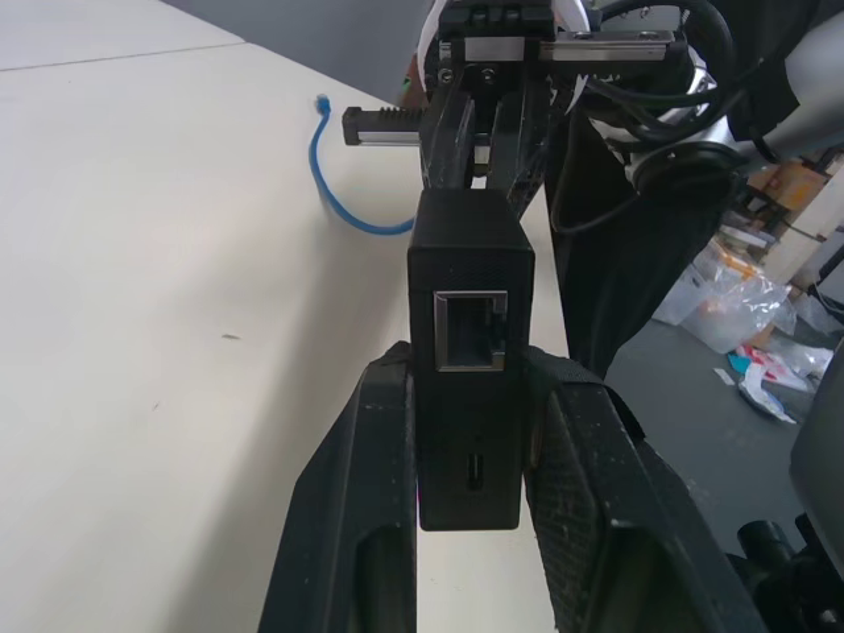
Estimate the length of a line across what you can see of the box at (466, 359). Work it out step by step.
Actual size ≈ 1.8 cm
Opposite edges: (413, 359), (524, 359)
Size in the image = 524 − 413 = 111 px
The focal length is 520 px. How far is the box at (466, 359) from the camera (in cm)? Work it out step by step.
Depth = focal length × actual size / size in the image = 520 × 1.8 / 111 = 8.4 cm
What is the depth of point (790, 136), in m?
0.302
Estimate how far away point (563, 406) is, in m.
0.073
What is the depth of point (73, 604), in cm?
12.0
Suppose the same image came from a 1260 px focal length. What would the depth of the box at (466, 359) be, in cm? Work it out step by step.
Depth = focal length × actual size / size in the image = 1260 × 1.8 / 111 = 20.4 cm
